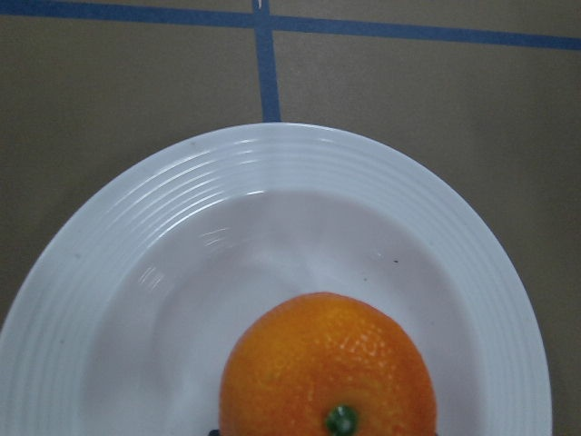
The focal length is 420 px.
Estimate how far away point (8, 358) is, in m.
0.14
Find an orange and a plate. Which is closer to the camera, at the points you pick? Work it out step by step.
Orange: pixel (326, 372), depth ≈ 13.4 cm
Plate: pixel (136, 236), depth ≈ 16.4 cm
Compare the depths: 13.4 < 16.4
Answer: orange
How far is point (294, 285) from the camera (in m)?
0.20
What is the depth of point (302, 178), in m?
0.19
